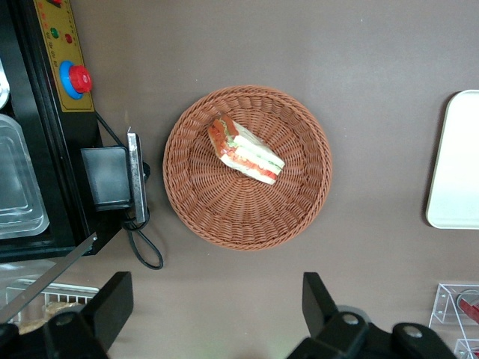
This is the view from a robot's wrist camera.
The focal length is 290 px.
Q: If I exchange the positions of the sandwich located at [245, 152] and the red button located at [75, 78], which way does the red button located at [75, 78] travel in this photo, left or right?
A: right
Q: To grab the cream tray located at [456, 164], should the gripper move toward the right or left side of the image?
A: right
Q: Where would you grab the red button located at [75, 78], its right or left side, to pull it out toward the nearest side edge of the image?
A: left
